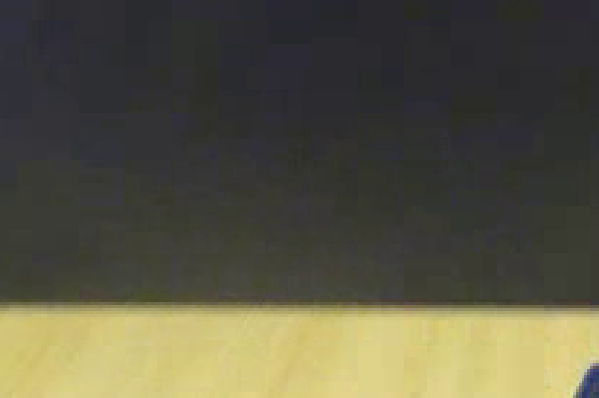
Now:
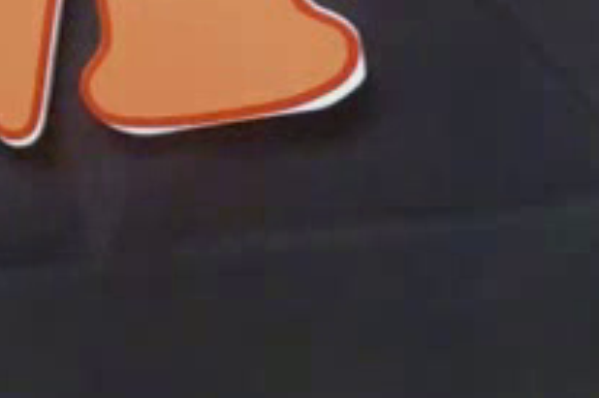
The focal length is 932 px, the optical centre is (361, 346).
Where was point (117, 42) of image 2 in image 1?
out of view
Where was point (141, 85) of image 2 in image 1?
out of view
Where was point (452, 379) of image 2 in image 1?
out of view
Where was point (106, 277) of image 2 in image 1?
out of view
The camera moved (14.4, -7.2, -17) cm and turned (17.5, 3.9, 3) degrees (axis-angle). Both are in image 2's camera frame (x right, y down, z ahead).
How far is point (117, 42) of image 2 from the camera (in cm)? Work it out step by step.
Match in image 1: out of view, so can't triangulate
Depth ≈ 46.2 cm
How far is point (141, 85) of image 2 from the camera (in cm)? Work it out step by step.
Match in image 1: out of view, so can't triangulate
Depth ≈ 47.3 cm
